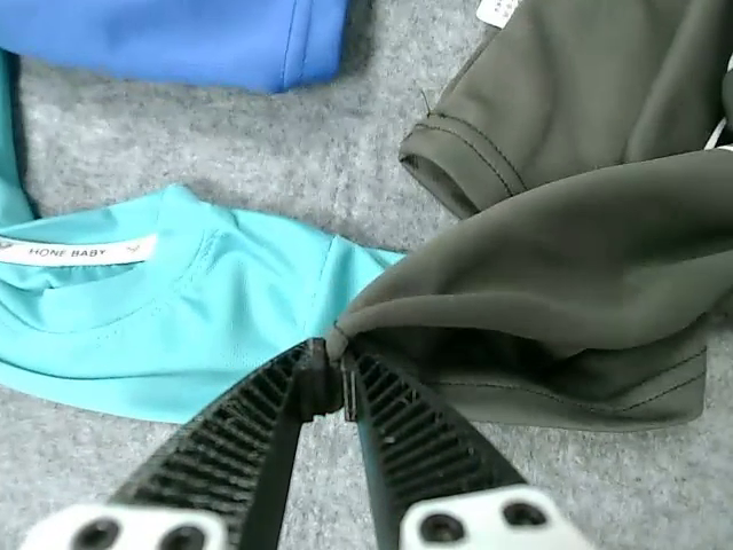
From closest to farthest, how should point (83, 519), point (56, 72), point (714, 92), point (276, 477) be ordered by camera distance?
point (83, 519) < point (276, 477) < point (714, 92) < point (56, 72)

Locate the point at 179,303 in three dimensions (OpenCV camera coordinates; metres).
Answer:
(-0.068, 0.014, 0.203)

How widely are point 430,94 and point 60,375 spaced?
0.18m

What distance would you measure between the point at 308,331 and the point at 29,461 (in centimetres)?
15.2

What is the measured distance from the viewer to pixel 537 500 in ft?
0.25

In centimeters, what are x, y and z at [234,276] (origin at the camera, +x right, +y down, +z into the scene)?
(-4.7, 0.3, 20.5)

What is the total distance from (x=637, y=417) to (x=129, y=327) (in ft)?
0.60

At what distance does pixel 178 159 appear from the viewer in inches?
8.71

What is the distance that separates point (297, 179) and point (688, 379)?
0.16 m

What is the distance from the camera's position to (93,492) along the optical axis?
0.23 meters

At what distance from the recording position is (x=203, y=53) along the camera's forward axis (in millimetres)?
187

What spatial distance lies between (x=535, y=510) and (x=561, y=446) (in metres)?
0.14

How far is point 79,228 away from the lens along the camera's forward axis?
8.50 inches

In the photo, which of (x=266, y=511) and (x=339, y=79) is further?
(x=339, y=79)

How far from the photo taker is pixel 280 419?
10.0 centimetres

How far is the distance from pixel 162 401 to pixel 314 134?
0.12 meters

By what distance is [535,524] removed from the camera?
7.6 cm

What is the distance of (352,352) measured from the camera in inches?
5.04

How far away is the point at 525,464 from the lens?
20.2 cm

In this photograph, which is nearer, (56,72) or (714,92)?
(714,92)

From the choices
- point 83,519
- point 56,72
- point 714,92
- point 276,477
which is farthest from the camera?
point 56,72

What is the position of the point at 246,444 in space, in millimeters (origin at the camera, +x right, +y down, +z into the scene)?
(-19, 31, 92)

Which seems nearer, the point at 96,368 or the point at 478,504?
the point at 478,504
